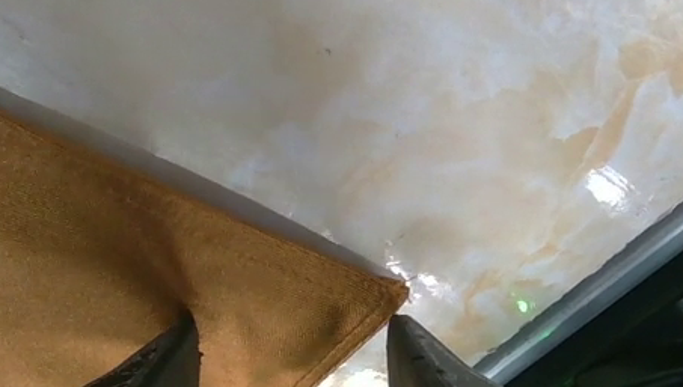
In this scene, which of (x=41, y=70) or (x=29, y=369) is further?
(x=29, y=369)

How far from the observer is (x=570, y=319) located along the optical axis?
176 millimetres

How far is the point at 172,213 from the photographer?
0.12 m

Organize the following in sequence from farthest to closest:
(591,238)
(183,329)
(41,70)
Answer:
(591,238), (183,329), (41,70)

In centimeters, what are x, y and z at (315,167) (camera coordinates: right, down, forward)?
(-0.5, -0.5, 12.5)

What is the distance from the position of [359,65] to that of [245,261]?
4.9 cm

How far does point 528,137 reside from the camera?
0.13m

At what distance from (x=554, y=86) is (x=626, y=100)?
0.02m

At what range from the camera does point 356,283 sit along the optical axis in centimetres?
14.7

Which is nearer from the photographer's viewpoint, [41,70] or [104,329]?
[41,70]

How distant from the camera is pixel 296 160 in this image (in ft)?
0.40

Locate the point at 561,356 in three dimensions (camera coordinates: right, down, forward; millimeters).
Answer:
(61, 45, 180)

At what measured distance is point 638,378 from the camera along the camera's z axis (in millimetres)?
169

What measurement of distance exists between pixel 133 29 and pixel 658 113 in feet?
0.34

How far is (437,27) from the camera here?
0.365 ft

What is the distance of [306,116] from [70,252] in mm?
53

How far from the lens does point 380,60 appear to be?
0.370ft

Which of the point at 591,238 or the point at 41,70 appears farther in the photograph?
the point at 591,238

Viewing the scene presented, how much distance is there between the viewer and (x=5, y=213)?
11.5 cm

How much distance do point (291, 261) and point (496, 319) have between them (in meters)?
0.06

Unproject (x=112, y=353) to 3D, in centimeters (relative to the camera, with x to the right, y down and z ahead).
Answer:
(-5.3, 3.7, 14.5)

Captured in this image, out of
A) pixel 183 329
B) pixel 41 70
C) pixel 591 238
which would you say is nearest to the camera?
pixel 41 70

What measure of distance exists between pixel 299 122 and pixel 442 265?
0.05 meters
